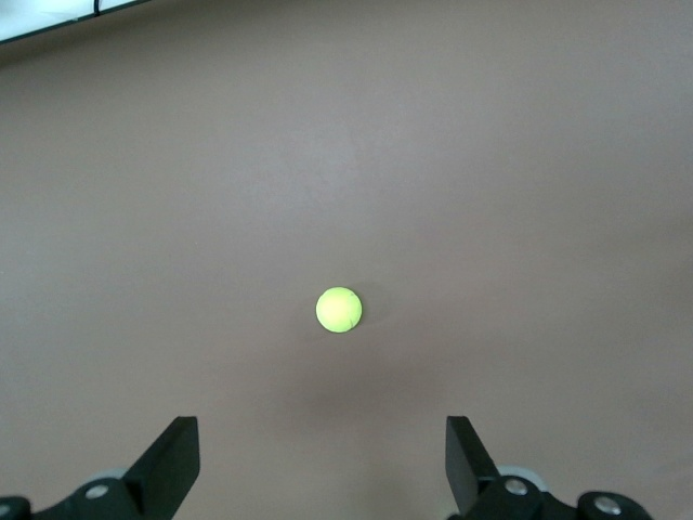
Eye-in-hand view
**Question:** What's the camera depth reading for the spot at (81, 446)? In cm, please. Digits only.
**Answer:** 66.9

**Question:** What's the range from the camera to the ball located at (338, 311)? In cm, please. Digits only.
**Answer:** 59.5

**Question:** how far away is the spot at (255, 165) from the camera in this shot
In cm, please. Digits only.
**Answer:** 62.7

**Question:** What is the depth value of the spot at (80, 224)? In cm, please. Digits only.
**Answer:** 63.6

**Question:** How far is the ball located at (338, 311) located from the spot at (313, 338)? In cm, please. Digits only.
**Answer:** 8.4

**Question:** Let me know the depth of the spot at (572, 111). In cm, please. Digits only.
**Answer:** 61.7

